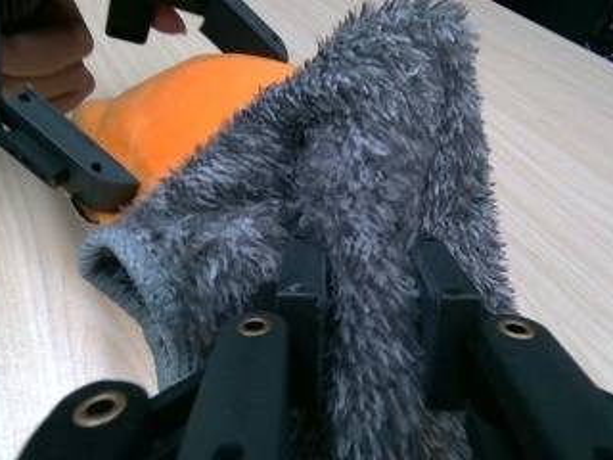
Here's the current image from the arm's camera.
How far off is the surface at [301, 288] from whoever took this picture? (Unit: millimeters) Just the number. 75
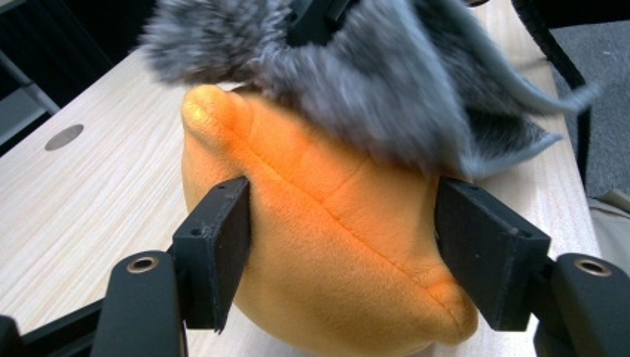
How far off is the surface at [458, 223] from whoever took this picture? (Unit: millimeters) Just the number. 84
